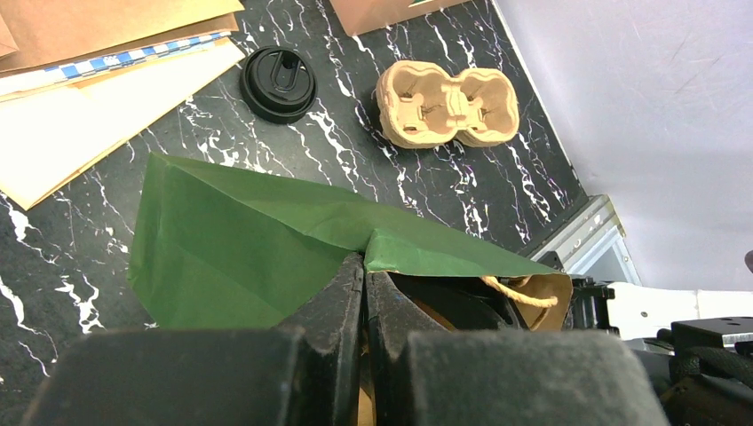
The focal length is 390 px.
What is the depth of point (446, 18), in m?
0.602
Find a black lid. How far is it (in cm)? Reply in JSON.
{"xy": [278, 80], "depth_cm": 43.8}
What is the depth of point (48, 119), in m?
0.355
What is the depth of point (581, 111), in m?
0.677
